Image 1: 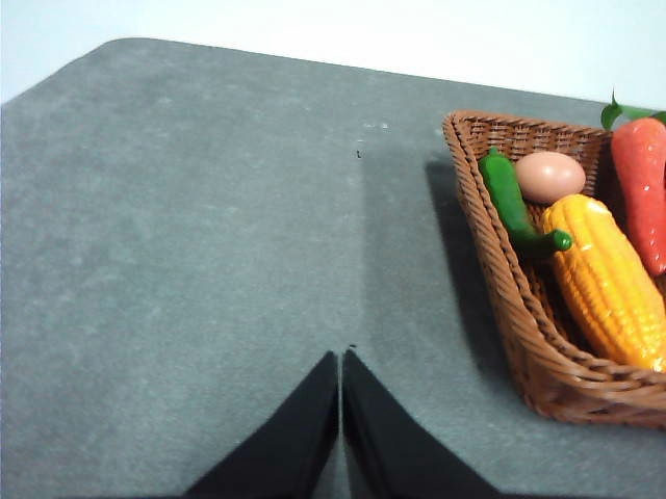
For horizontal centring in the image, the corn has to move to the left.
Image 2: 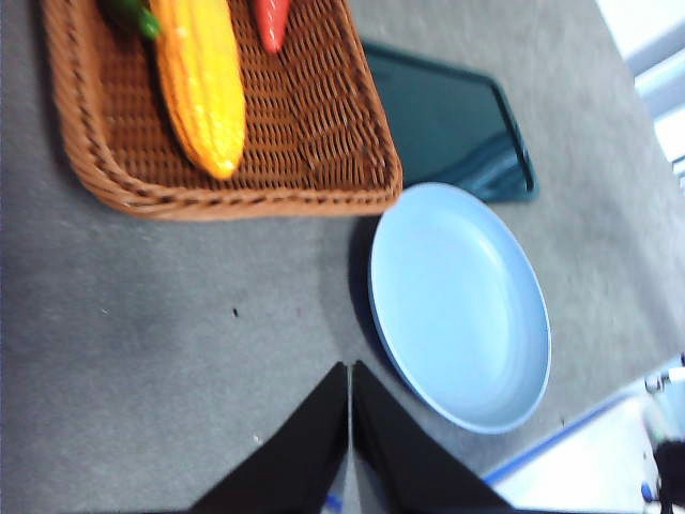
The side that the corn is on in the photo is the left.
